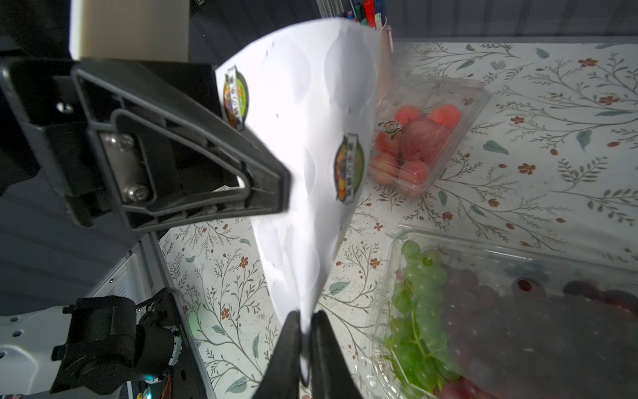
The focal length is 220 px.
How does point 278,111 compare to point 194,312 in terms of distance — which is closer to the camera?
point 278,111

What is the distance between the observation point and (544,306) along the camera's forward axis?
0.575 feet

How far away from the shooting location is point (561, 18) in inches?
14.68

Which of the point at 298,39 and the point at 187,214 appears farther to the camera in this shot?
the point at 187,214

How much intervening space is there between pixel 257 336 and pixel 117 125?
31.2 centimetres

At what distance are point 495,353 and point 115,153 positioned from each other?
267 millimetres

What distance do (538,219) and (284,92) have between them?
0.329 m

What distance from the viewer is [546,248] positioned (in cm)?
23.8

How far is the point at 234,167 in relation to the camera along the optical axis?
8.3 centimetres

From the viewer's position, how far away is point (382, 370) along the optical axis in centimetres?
23.9

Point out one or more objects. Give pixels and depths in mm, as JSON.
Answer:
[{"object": "white sticker sheet", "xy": [311, 138], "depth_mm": 70}, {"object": "strawberry box", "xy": [424, 138], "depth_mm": 302}]

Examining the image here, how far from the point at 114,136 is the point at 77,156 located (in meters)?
0.025

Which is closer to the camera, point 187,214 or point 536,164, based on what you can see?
point 187,214

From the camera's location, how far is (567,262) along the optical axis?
0.225 metres

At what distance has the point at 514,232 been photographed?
0.842 ft

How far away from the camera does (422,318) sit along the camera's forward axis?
211 millimetres

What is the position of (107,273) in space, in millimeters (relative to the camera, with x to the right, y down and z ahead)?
(-498, 179, 551)

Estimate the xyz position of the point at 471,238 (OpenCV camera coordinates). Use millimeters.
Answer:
(197, 48, 270)
